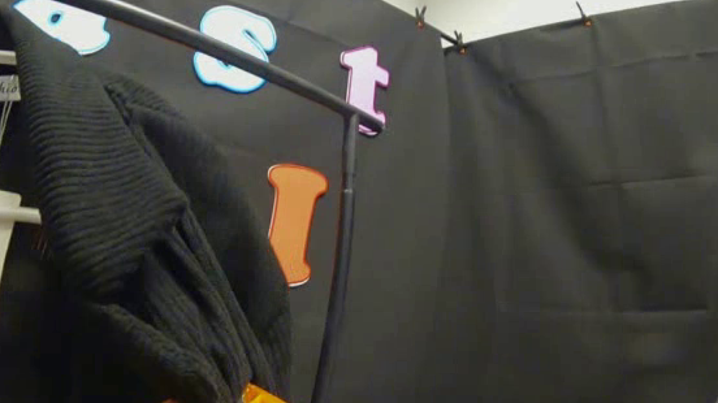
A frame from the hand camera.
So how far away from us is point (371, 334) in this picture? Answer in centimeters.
Looks like 116.8 cm.
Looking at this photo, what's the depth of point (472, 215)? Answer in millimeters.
Somewhere near 1344 mm.
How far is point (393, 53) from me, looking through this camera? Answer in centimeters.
Somewhere near 130.4 cm.
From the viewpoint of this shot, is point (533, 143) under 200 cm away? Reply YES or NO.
YES
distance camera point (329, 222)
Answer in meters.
1.104 m or so.
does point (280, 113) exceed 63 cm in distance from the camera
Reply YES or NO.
YES
